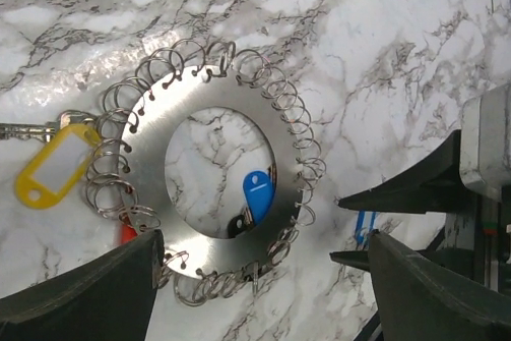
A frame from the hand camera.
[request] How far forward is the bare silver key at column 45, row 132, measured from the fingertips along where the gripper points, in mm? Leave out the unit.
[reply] 68
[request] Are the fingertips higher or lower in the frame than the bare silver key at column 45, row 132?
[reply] lower
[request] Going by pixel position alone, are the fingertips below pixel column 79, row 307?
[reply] no
